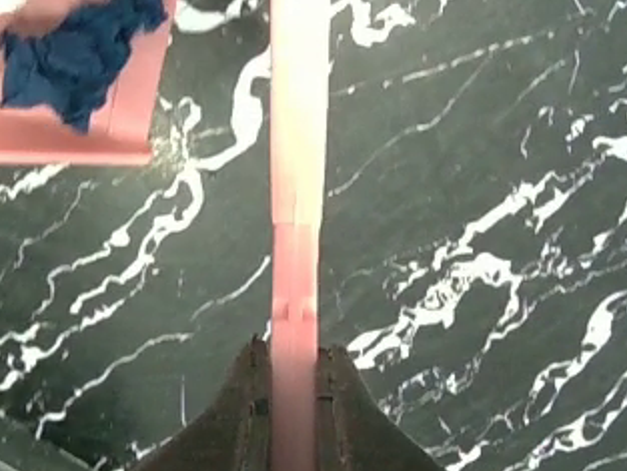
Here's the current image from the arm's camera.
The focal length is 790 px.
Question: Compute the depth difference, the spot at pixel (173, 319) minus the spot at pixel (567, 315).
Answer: Around -53 millimetres.

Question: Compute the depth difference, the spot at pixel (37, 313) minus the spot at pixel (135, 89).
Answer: Around 50 millimetres.

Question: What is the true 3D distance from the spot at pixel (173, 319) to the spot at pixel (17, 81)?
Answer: Around 130 millimetres.

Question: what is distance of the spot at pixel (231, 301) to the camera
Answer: Around 343 millimetres.

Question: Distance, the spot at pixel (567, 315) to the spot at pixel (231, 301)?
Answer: Around 171 millimetres.

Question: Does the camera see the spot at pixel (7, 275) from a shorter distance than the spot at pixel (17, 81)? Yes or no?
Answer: No.

